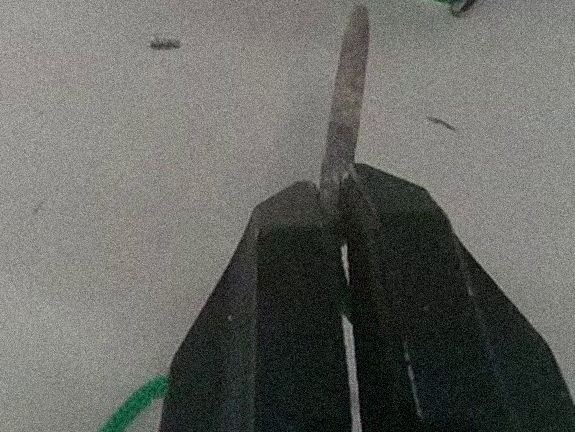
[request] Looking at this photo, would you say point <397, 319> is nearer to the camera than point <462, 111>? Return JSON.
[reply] {"estimate": true}
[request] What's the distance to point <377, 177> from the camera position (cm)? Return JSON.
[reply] {"estimate_cm": 9.0}
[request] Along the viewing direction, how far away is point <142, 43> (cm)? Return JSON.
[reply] {"estimate_cm": 16.2}
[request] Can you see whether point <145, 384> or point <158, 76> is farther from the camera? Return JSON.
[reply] {"estimate": "point <158, 76>"}
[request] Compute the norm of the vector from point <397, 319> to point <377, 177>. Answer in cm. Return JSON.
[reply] {"estimate_cm": 2.7}
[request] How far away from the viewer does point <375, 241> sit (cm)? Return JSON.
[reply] {"estimate_cm": 7.5}
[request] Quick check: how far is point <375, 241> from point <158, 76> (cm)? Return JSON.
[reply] {"estimate_cm": 9.8}
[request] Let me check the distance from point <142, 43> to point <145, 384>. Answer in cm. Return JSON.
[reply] {"estimate_cm": 7.6}
